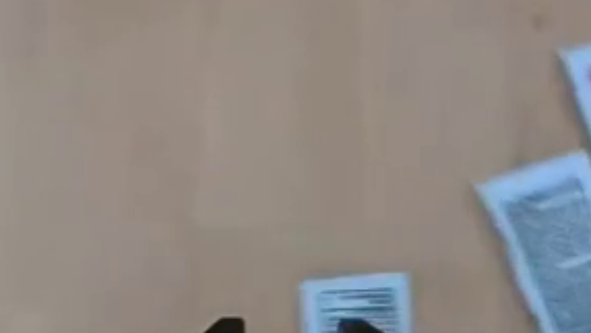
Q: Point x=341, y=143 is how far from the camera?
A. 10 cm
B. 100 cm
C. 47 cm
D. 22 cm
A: D
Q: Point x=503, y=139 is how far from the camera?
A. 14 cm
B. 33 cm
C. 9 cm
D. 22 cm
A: D
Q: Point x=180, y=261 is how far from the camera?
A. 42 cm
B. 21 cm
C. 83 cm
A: B
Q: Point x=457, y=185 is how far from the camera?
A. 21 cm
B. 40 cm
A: A
